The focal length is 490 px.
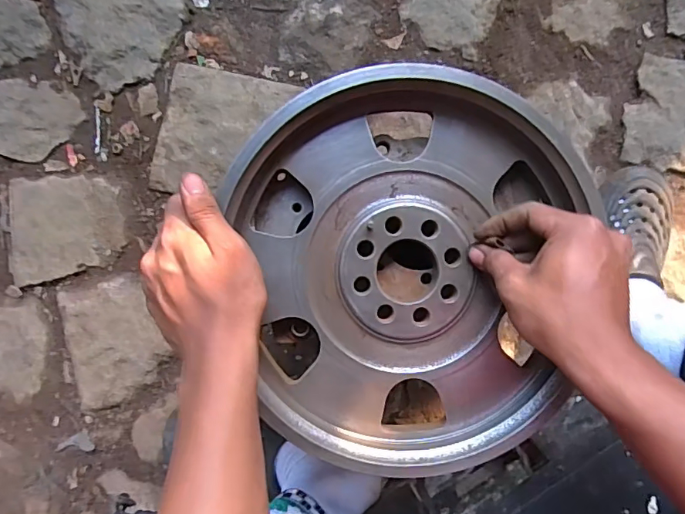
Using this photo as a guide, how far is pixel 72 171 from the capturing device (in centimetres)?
70.3

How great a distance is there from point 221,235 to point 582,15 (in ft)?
2.030

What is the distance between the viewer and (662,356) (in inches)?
19.54

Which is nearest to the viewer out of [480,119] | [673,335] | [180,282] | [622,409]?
[622,409]

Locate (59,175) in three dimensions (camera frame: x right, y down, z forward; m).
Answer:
(-0.390, -0.113, 0.700)

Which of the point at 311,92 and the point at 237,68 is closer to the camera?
the point at 311,92

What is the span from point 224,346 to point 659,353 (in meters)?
0.445

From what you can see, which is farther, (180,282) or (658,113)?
(658,113)

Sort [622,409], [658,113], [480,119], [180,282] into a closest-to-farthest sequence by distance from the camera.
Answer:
[622,409]
[180,282]
[480,119]
[658,113]

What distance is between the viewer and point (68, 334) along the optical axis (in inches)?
27.08

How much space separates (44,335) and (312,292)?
1.612 feet

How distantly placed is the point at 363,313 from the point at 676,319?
345mm

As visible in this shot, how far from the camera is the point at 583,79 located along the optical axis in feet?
2.193

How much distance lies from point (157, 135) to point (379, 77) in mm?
426

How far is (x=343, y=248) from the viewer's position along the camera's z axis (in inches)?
15.66

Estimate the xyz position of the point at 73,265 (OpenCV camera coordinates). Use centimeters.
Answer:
(-36.6, 1.2, 69.2)

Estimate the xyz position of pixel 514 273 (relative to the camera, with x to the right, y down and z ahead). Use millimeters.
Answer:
(120, 11, 336)

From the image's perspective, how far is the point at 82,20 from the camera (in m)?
0.691

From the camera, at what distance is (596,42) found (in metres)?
0.666

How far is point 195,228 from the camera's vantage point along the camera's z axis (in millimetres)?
345

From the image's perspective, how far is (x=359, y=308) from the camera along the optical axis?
39.6cm

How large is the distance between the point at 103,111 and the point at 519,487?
2.256 ft

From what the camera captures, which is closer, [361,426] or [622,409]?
[622,409]
